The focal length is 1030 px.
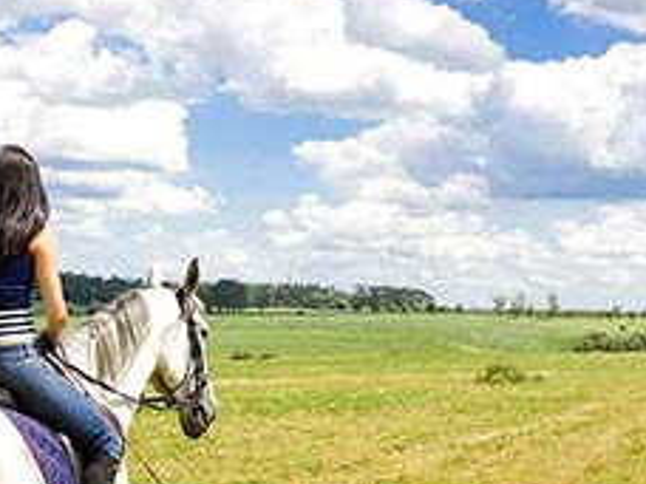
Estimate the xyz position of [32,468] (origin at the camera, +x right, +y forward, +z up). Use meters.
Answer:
(-1.60, 5.47, -1.25)

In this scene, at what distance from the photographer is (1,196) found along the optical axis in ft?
18.6

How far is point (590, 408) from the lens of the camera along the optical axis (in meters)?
39.2

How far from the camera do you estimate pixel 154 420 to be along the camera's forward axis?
31684mm

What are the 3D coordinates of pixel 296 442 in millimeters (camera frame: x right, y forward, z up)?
(-708, 26970, -5313)

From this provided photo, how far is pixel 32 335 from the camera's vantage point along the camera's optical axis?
19.1 ft

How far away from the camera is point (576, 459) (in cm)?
2362

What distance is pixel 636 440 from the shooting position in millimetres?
27448

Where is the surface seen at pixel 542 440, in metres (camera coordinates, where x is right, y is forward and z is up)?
(5.76, 27.90, -5.31)

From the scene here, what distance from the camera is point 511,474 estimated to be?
2128 centimetres

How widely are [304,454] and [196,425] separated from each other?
1707cm

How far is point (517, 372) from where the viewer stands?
60.4 metres

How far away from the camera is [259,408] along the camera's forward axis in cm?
3806
